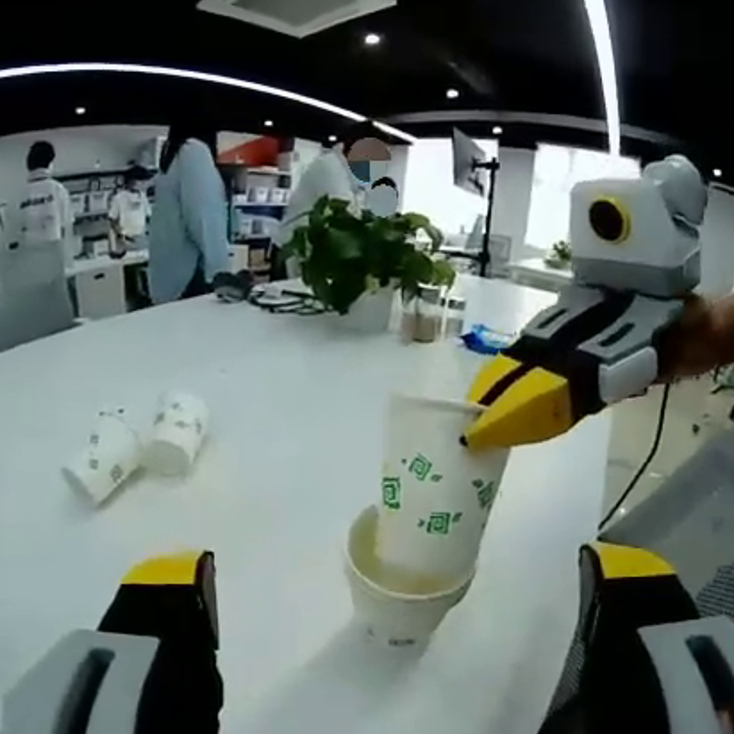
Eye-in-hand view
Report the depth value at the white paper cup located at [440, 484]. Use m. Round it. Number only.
0.17

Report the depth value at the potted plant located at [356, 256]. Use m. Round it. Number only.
0.72

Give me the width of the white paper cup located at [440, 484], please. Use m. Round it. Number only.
0.06

